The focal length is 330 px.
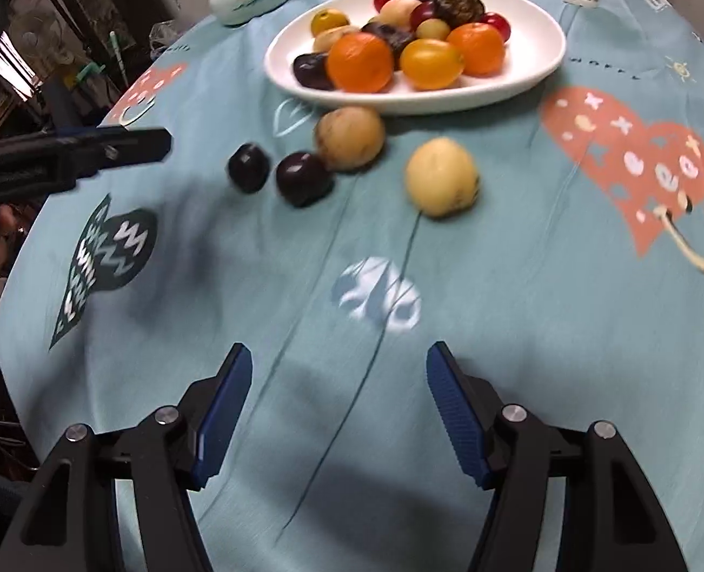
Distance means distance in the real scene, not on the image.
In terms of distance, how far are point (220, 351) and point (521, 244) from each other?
164 millimetres

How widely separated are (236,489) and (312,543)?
0.148 ft

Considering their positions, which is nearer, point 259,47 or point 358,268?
point 358,268

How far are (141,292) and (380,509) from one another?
197mm

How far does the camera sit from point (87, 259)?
0.23 meters

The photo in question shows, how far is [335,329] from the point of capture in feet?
0.52

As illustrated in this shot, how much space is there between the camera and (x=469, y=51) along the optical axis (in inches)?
6.87

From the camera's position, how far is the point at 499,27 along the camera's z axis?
0.612 feet

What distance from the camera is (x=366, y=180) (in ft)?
0.61

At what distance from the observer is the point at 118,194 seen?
0.26 meters

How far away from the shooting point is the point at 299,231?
185 millimetres

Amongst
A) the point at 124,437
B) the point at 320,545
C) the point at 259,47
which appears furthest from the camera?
the point at 259,47

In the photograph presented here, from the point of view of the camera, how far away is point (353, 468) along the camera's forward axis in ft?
0.42

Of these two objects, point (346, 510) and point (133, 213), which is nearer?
point (346, 510)

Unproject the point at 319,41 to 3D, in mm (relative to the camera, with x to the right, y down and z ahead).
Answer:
(-24, -193, 211)

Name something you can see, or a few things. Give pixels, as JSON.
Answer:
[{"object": "white plate", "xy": [535, 68]}]

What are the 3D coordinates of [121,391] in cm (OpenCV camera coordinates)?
(-14.6, 7.1, 16.9)

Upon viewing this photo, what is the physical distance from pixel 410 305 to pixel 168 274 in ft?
0.51
